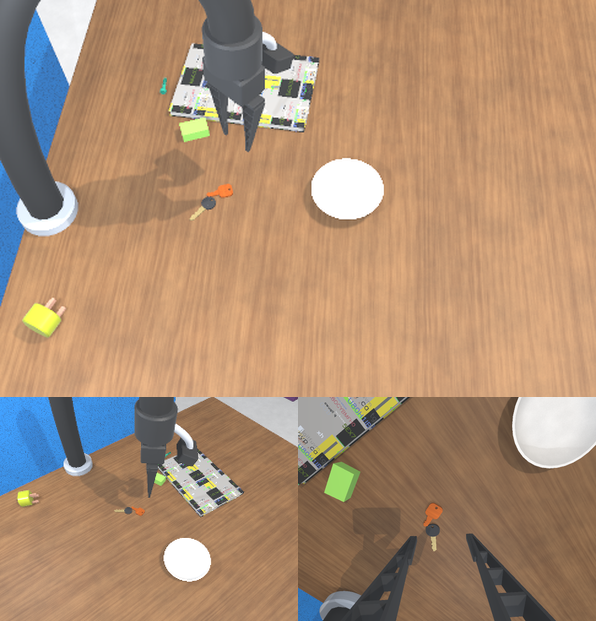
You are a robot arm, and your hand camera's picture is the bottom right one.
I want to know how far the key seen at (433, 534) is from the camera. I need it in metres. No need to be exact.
0.26 metres
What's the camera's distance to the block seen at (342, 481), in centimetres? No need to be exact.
21 centimetres
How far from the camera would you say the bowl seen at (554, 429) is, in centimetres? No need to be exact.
20 centimetres
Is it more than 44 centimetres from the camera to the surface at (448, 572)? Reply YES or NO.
NO
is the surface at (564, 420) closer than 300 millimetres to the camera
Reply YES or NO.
YES
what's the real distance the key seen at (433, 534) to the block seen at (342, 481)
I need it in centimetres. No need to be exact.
15 centimetres
